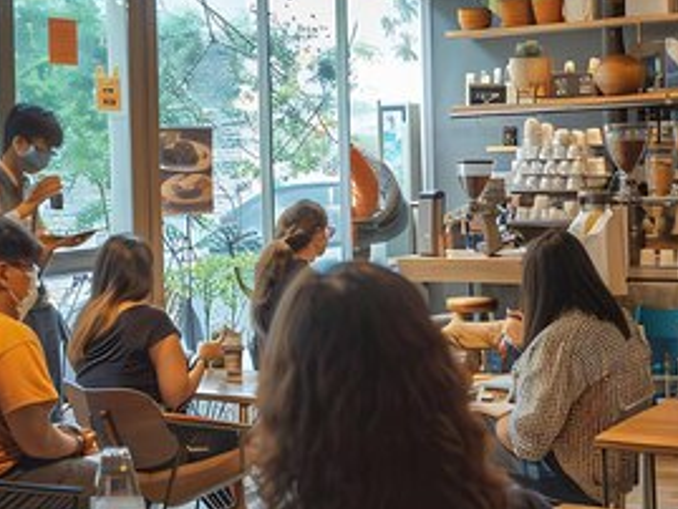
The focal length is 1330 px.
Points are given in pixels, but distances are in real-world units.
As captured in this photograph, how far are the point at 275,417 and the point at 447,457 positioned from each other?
0.21 metres

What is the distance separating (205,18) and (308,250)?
3.01 meters

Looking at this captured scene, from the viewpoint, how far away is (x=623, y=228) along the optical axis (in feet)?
20.0

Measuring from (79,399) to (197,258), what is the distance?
3736 millimetres

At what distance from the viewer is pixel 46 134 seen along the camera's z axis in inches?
227

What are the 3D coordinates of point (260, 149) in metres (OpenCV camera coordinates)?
(-0.49, -0.67, 8.48)

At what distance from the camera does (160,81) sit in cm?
748

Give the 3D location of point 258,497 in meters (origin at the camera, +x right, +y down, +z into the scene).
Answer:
(-0.09, 0.28, 1.57)

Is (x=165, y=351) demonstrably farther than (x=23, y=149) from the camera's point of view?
No

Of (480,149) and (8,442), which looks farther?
(480,149)

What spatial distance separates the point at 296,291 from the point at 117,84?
559 cm

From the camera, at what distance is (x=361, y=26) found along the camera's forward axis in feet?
31.1

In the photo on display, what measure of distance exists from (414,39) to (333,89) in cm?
120

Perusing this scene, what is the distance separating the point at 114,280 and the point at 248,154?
3.91 metres

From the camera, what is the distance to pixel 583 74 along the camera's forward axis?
28.6ft

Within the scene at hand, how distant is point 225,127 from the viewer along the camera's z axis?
322 inches

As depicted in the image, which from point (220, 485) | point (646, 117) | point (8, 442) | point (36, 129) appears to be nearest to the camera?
point (8, 442)

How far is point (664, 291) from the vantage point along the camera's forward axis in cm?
601

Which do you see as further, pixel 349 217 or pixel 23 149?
pixel 349 217

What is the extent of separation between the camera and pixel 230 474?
14.8ft

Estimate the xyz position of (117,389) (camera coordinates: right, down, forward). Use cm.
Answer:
(-68, 42, 418)

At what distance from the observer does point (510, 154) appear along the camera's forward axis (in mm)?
9639

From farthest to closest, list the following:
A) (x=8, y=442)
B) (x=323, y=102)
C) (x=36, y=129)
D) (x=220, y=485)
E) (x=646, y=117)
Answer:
(x=323, y=102) > (x=646, y=117) > (x=36, y=129) > (x=220, y=485) > (x=8, y=442)
